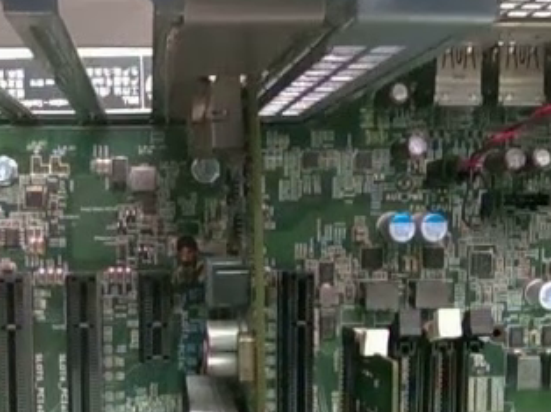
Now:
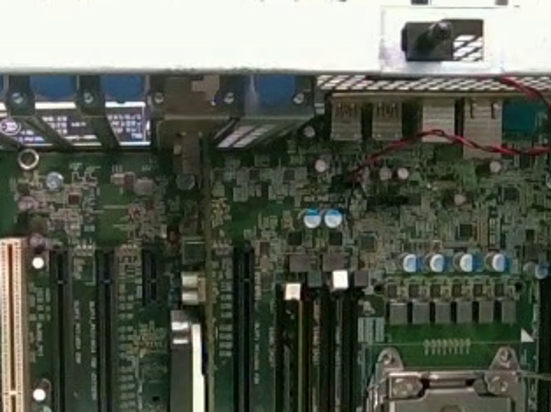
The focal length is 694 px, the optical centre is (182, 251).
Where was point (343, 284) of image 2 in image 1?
[453, 330]
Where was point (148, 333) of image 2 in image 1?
[148, 403]
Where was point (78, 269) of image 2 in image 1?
[40, 304]
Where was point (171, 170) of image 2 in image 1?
[184, 152]
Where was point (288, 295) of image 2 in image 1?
[369, 347]
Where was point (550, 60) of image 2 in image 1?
out of view
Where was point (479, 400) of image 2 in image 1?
out of view
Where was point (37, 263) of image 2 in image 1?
out of view
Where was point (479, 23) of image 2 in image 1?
out of view
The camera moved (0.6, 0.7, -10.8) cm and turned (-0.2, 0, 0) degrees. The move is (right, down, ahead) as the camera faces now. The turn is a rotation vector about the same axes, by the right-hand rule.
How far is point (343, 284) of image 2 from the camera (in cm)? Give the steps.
In image 1: (453, 330)
Lens distortion: small
Without the rotation = (453, 330) rotated by (0.2, 0, 0) degrees = (453, 328)
Parallax in x = 453 - 343 = 110 px
Pixels from centre = 453 - 182 = 271 px
Depth = (focal length * move right - pixels from centre * move ahead) / parallax = (694 * 0.6 - 271 * (-10.8)) / 110 = (416.4 - (-2926.8)) / 110 = 3343.2 / 110 = 30.4 cm
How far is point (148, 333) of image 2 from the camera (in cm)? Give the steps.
In image 1: (148, 403)
Lens distortion: small
Without the rotation = (148, 403) rotated by (0.2, 0, 0) degrees = (148, 400)
Parallax in y = 400 - 333 = 67 px
Pixels from centre = 400 - 251 = 149 px
Depth = (focal length * move down - pixels from centre * move ahead) / parallax = (694 * 0.7 - 149 * (-10.8)) / 67 = (485.8 - (-1609.2)) / 67 = 2095 / 67 = 31.3 cm
